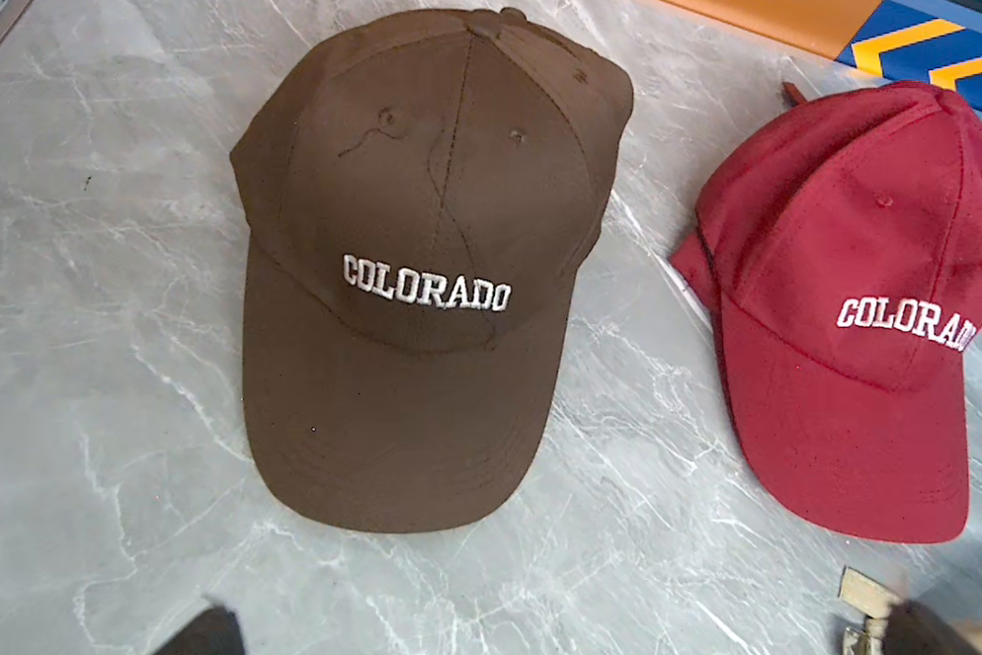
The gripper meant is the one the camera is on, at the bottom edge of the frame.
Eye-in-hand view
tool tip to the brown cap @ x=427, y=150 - 211 millimetres
